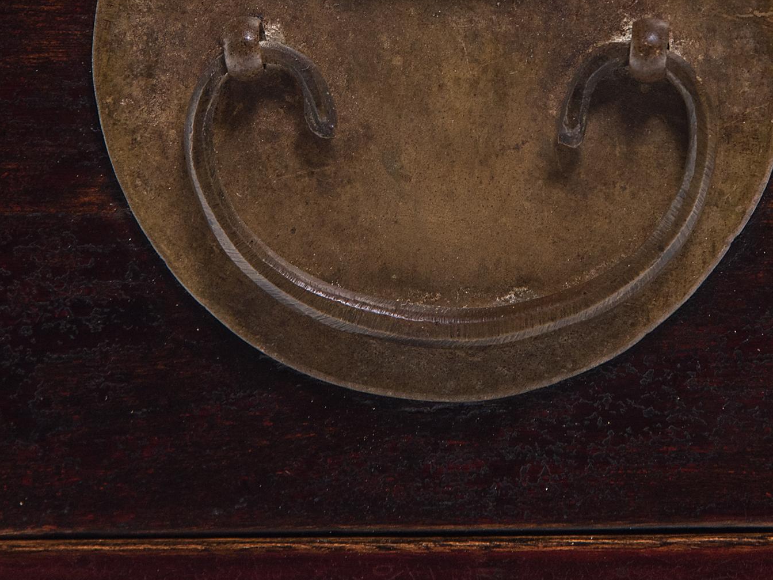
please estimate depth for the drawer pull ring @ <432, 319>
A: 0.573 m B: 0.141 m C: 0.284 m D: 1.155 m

C

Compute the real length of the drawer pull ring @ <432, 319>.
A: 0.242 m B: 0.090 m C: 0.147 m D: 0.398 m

B

